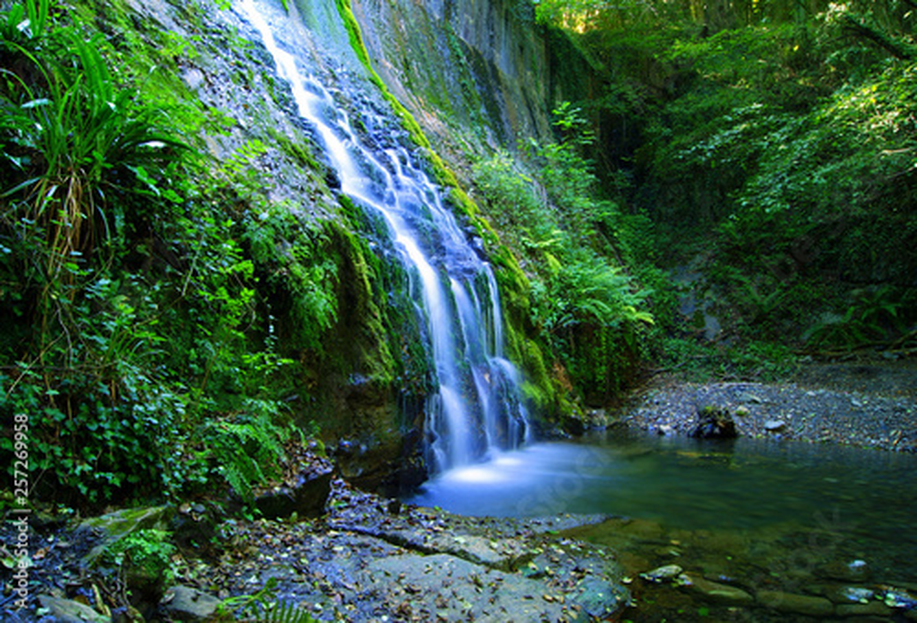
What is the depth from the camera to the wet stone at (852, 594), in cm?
356.6
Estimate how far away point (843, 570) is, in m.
3.96
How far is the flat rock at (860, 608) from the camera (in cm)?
337.5
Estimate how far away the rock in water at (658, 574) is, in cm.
378.4
